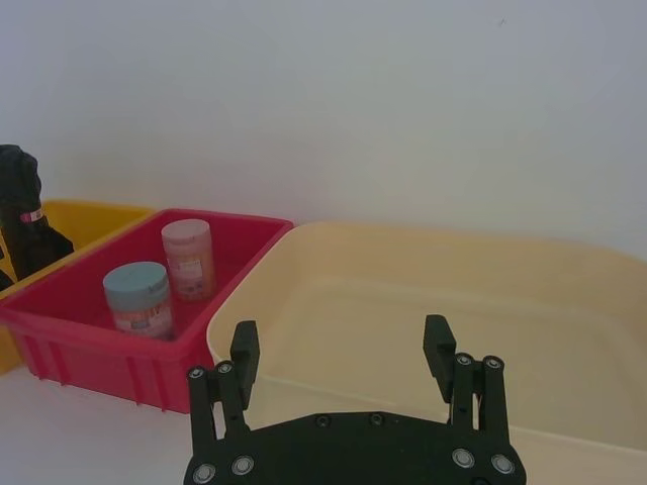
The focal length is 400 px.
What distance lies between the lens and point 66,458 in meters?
0.279

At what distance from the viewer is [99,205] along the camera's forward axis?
52.2cm

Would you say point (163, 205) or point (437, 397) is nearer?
point (437, 397)

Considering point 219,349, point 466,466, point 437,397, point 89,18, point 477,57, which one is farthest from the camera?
point 89,18

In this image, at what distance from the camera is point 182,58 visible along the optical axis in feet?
1.433

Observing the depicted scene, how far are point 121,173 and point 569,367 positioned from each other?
555mm

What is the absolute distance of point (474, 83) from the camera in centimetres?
36.7

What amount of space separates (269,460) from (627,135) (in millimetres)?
400

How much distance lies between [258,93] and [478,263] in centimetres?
30.0

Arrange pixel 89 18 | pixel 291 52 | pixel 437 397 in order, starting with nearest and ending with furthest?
pixel 437 397 < pixel 291 52 < pixel 89 18

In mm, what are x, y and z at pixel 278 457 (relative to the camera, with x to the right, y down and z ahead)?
(-12, 56, 102)

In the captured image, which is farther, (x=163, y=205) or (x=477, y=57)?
(x=163, y=205)

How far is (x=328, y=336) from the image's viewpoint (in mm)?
392

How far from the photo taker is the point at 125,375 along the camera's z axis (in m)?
0.297

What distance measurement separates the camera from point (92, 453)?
0.281 m

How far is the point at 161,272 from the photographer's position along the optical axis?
1.093 ft

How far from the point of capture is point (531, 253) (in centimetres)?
40.3

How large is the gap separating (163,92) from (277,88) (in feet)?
0.469

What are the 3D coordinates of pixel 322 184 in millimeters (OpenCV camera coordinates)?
(-2, -67, 458)

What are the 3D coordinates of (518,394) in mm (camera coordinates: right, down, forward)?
(160, 126, 326)

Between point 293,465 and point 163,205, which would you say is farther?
point 163,205

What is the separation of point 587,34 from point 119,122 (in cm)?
50.3
